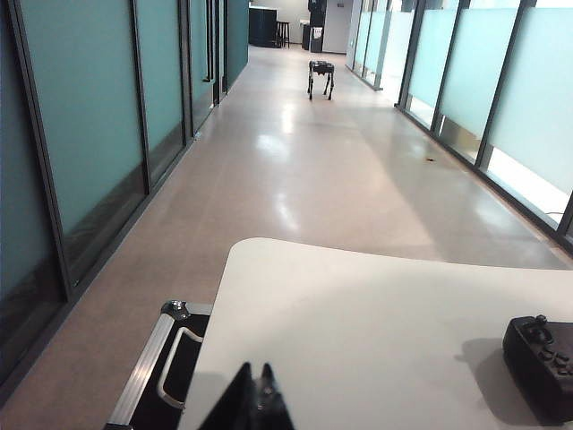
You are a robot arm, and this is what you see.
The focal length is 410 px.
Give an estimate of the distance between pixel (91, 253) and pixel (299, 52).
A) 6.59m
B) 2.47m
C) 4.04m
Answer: A)
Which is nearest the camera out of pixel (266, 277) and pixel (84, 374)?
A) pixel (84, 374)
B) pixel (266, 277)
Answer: B)
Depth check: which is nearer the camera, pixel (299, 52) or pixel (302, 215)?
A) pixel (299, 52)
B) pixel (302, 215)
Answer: B)
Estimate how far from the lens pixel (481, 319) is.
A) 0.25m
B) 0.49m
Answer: B)
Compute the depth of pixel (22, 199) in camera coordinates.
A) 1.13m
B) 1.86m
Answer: A)
